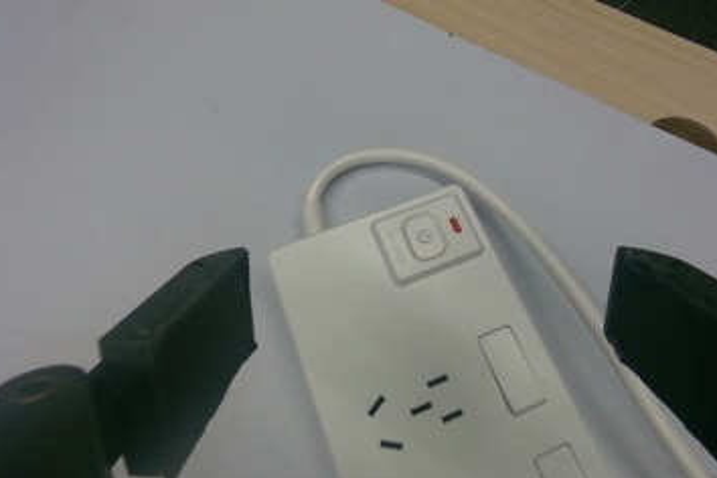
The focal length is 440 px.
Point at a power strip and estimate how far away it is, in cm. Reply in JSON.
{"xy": [446, 410], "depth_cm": 15.3}
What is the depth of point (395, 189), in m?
0.211
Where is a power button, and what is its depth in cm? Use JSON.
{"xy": [422, 235], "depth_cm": 17.3}
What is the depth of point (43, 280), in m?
0.193
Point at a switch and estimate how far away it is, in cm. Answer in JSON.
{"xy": [515, 377], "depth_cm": 15.6}
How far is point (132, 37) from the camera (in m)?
0.244
